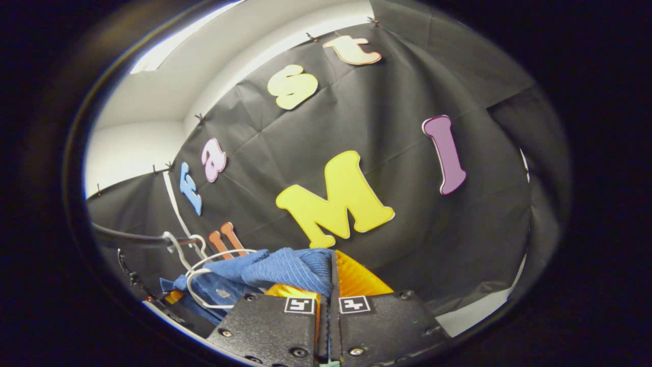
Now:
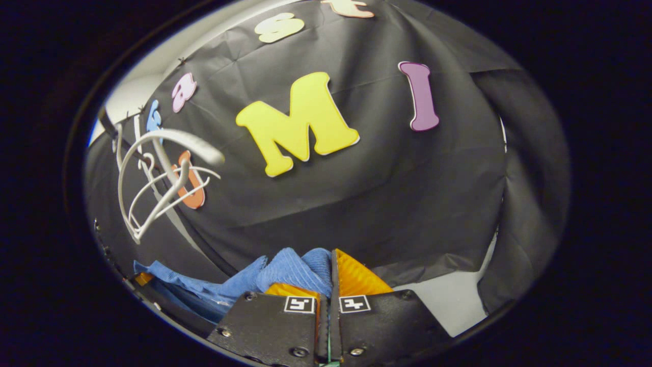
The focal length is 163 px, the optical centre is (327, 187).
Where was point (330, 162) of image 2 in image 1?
[369, 236]
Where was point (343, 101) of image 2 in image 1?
[375, 180]
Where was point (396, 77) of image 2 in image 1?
[422, 142]
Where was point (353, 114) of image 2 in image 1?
[386, 191]
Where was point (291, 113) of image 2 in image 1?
[329, 198]
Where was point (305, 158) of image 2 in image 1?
[346, 236]
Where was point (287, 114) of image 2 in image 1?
[325, 198]
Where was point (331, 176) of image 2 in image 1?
[373, 247]
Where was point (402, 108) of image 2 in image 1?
[431, 174]
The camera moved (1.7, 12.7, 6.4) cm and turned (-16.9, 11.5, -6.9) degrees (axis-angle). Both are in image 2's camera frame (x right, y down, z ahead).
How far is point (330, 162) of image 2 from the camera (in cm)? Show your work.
Match in image 1: (369, 236)
Lens distortion: too large to triangulate
Depth by eye: about 50.0 cm
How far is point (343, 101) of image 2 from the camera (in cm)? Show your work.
Match in image 1: (375, 180)
Lens distortion: too large to triangulate
Depth by eye: about 41.1 cm
